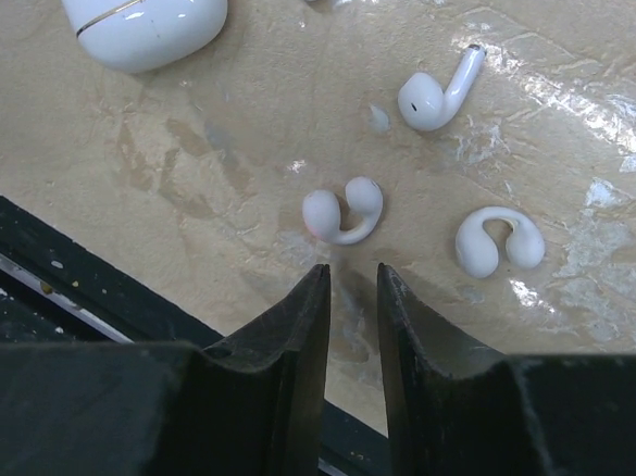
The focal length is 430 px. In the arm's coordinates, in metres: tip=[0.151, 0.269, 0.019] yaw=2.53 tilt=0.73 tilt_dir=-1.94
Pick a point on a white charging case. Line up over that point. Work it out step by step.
White charging case: pixel (141, 12)
Where the gripper would land: (358, 266)
Gap right in the picture ≈ -0.061 m
Gap up in the picture ≈ 0.084 m
Picture right, in the arm's axes = (cos(yaw), sin(yaw)) = (cos(2.53), sin(2.53)) = (-0.819, 0.574)
Picture up, in the arm's axes = (-sin(yaw), cos(yaw)) = (-0.574, -0.819)
Move = gap right × picture right + gap up × picture up = -0.061 × (-0.819, 0.574) + 0.084 × (-0.574, -0.819) = (0.002, -0.104) m
New position = tip + move = (0.151, 0.269) + (0.002, -0.104) = (0.153, 0.165) m
Length of the move = √(0.002² + (-0.104)²) = 0.104 m
Lined up before moving (within 0.02 m)? 0.104 ≥ 0.02, so no
